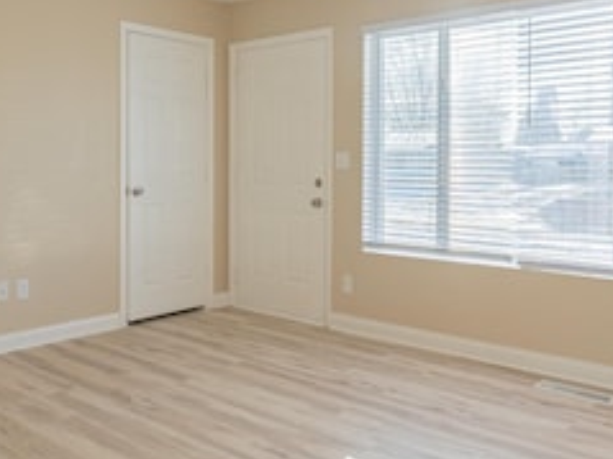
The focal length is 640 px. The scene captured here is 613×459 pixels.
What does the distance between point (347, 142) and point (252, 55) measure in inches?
48.0

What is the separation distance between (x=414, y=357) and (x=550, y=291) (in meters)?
0.94

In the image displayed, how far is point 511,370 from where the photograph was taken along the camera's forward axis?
12.7ft

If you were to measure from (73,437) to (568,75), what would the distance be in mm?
3193

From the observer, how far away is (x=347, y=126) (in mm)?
4629

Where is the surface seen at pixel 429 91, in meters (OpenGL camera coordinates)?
(0.84, 0.95, -4.26)

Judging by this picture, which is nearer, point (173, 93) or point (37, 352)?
point (37, 352)

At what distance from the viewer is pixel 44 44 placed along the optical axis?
13.8 ft

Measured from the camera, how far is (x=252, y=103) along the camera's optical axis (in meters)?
5.22

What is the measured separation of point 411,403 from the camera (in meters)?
3.37

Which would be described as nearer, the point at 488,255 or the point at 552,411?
the point at 552,411

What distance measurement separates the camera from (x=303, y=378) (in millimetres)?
3749

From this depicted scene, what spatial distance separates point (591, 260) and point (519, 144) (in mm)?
787

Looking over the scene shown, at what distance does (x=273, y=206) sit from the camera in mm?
5174

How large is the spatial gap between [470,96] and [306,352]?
1.97 meters

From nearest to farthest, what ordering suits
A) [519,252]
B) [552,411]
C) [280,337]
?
[552,411], [519,252], [280,337]

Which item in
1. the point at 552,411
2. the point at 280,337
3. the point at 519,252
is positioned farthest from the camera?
the point at 280,337

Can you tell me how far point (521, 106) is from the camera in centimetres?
382

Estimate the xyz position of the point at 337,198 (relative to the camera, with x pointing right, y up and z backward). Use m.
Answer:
(0.24, 0.25, -4.75)

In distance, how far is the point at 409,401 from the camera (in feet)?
11.2

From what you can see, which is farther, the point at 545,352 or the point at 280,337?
the point at 280,337

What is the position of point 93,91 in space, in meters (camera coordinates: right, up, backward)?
(-1.51, 1.00, -4.51)

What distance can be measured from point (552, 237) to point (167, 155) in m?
2.91
